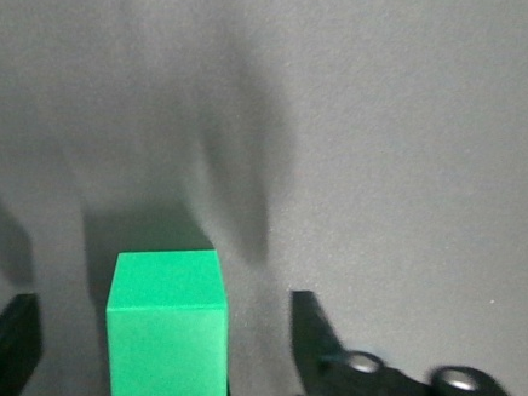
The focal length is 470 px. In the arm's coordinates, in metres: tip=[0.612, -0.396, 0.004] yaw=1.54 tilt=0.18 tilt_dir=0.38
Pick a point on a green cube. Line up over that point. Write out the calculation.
Green cube: at (166, 308)
Where the gripper would land: (166, 326)
Gap right in the image ≈ 0.000 m
Gap up in the image ≈ 0.025 m
Image right, in the arm's axes = (cos(yaw), sin(yaw)) = (cos(1.54), sin(1.54)) = (0.031, 1.000)
Image up, in the arm's axes = (-sin(yaw), cos(yaw)) = (-1.000, 0.031)
Move = gap right × image right + gap up × image up = 0.000 × (0.031, 1.000) + 0.025 × (-1.000, 0.031) = (-0.025, 0.001) m
Goal = tip + move = (0.612, -0.396) + (-0.025, 0.001) = (0.587, -0.395) m
Distance to move = √((-0.025)² + 0.001²) = 0.025 m
Lined up already (within 0.02 m)? 0.025 ≥ 0.02, so no
